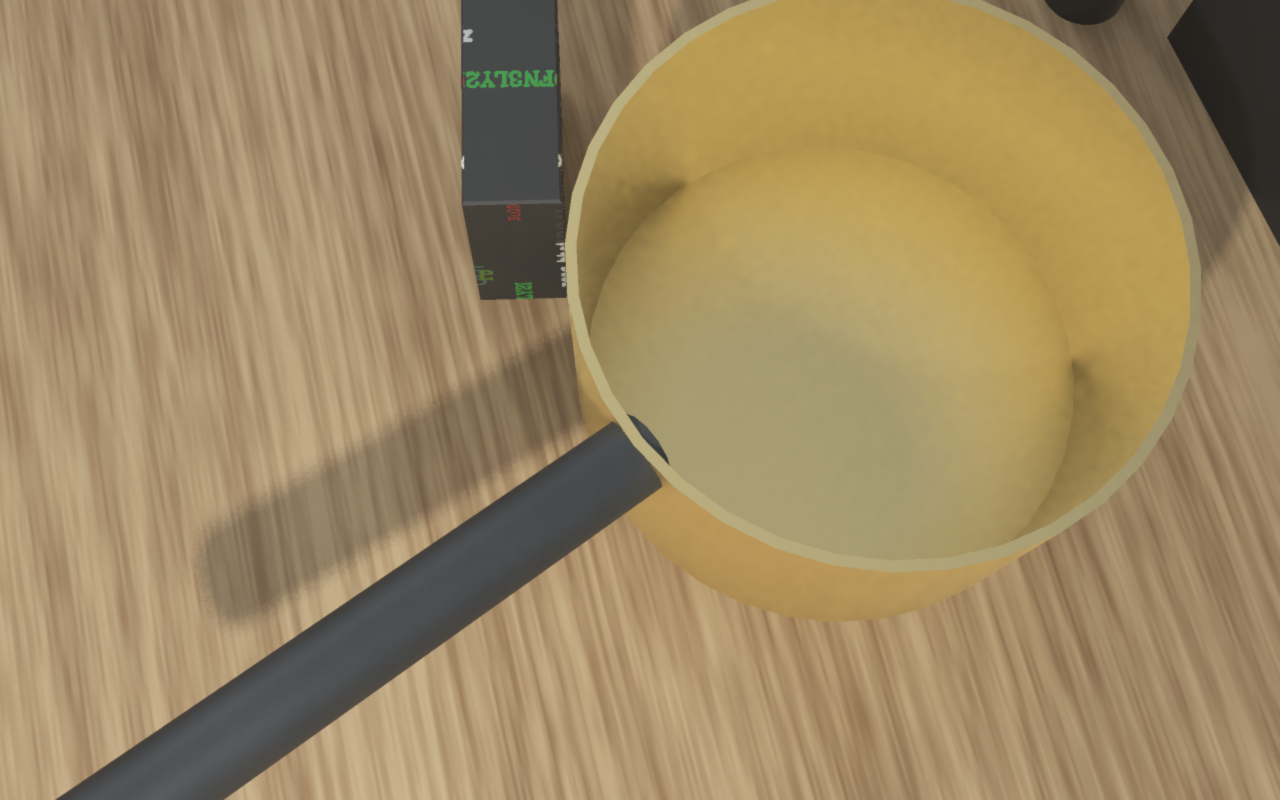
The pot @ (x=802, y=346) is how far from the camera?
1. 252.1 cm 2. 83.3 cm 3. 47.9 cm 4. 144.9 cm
3.
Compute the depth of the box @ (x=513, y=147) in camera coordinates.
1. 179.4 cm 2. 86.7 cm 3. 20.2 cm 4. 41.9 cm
4.
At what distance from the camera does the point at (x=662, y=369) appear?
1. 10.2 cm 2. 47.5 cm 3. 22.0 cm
2.
